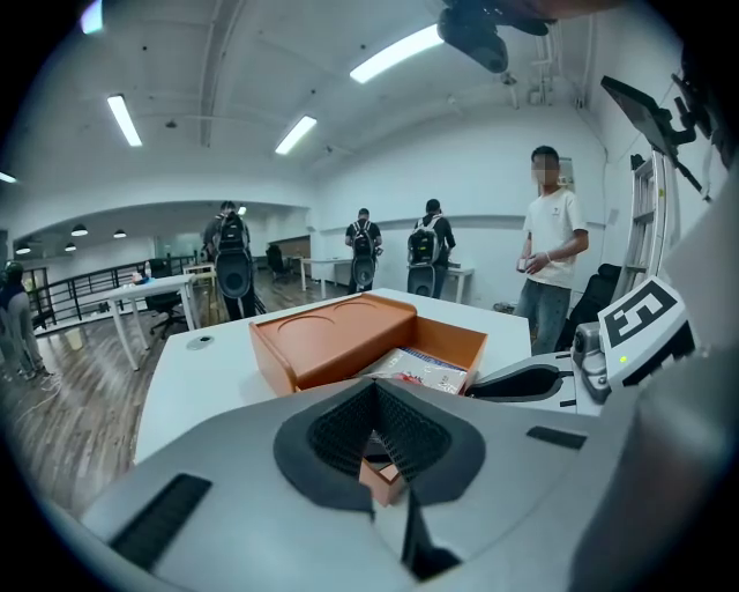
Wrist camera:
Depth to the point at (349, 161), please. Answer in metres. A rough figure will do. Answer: Around 3.31 metres.
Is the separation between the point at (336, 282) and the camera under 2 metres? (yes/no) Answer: No.
